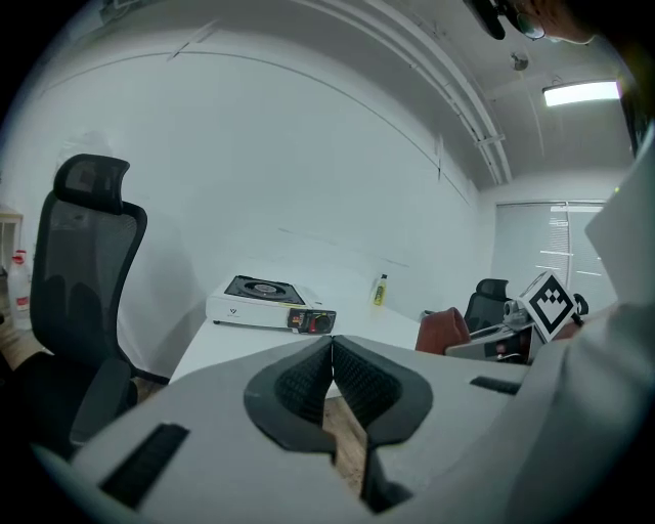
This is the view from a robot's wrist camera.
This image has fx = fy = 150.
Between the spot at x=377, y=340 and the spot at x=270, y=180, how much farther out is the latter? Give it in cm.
23.7 centimeters

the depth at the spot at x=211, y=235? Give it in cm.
62.9 centimeters

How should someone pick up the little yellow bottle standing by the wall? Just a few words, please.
Grip its body gently, keeping it upright.

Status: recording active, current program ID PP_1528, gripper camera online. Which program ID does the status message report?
PP_1528

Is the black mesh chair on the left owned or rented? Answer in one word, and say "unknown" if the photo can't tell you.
Unknown

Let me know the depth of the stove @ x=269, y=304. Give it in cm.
36.9 centimeters

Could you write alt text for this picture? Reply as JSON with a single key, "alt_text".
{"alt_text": "Fisheye view past a dark two-jawed gripper towards a white table with a portable stove, with a black mesh office chair on the left."}

